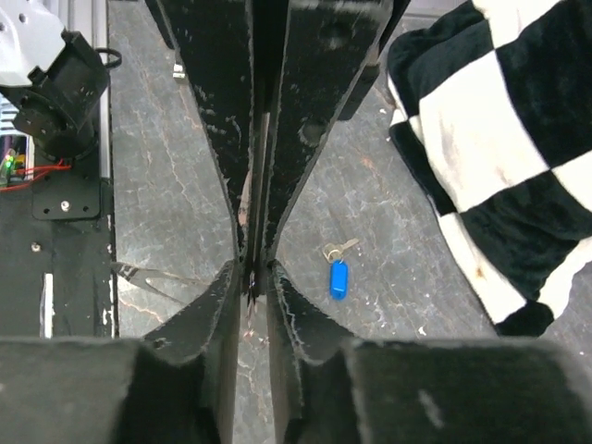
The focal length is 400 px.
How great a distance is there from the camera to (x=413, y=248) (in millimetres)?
538

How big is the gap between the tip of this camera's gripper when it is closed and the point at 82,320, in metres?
0.325

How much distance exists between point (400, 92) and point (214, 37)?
541 millimetres

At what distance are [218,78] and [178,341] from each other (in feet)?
0.223

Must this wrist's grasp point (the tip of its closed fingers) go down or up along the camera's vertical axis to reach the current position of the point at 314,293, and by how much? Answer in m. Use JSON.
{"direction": "down", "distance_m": 0.067}

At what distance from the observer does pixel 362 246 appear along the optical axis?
0.516 metres

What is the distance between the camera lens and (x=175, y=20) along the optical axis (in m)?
0.090

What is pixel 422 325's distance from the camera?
504 mm

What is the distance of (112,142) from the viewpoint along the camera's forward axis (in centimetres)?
46.5

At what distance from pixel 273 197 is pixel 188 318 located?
59mm

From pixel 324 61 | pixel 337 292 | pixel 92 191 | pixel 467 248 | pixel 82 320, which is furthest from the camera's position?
pixel 467 248

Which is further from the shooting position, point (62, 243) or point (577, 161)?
point (577, 161)

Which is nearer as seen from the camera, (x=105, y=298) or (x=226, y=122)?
(x=226, y=122)

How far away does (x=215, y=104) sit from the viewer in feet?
0.367

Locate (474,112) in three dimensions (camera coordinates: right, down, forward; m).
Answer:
(0.212, -0.131, 0.498)

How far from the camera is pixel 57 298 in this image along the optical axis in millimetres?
387

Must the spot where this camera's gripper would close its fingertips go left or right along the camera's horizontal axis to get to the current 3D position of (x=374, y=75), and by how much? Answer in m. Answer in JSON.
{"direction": "right", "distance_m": 0.043}

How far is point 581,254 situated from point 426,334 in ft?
0.760

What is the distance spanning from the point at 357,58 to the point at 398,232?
0.460 m

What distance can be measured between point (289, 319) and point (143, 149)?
1.442 ft

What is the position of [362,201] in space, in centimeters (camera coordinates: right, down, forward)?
(8.6, -2.7, 53.9)

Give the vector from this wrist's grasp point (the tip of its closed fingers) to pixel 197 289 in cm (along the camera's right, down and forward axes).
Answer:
(-9.4, 5.7, 28.8)

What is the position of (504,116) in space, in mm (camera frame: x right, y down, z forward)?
(233, -119, 472)

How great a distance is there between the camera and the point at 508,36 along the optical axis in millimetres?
490

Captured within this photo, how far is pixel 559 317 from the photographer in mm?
570

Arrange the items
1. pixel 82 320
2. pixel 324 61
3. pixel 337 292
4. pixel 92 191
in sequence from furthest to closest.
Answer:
1. pixel 337 292
2. pixel 92 191
3. pixel 82 320
4. pixel 324 61

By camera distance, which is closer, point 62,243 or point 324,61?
point 324,61
